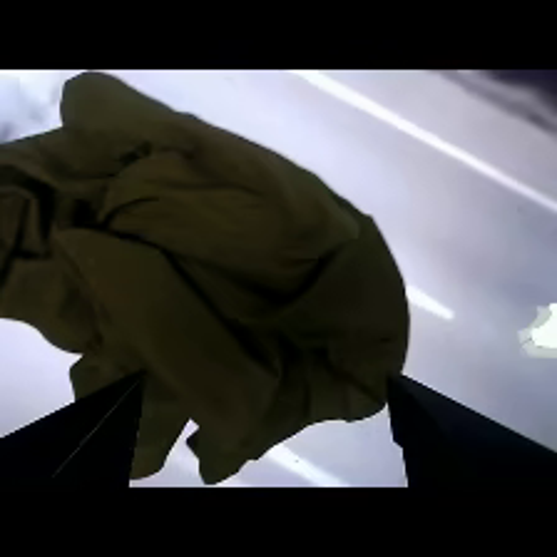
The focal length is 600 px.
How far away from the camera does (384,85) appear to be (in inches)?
15.81

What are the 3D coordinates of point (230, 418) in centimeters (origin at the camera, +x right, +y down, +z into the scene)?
(-1.8, 7.9, 36.2)

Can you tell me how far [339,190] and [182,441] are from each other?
203 mm

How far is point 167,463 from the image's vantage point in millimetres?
415

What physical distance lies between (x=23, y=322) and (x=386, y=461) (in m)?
0.274

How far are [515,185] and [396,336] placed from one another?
0.458 feet

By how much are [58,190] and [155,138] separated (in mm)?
66

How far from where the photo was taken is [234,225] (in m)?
0.355

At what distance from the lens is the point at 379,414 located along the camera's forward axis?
43.4 cm

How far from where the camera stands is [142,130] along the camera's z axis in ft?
1.190

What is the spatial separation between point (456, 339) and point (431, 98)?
17.1cm

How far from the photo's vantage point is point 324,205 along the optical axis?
0.379 meters

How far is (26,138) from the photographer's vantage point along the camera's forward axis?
0.364 meters

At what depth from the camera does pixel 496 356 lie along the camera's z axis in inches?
17.29

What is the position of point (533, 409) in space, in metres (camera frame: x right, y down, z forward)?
(0.206, 0.091, 0.450)

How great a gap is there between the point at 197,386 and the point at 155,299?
0.190 ft

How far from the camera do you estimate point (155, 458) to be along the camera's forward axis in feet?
1.317

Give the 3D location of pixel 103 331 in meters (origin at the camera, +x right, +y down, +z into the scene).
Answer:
(-0.096, 0.027, 0.368)
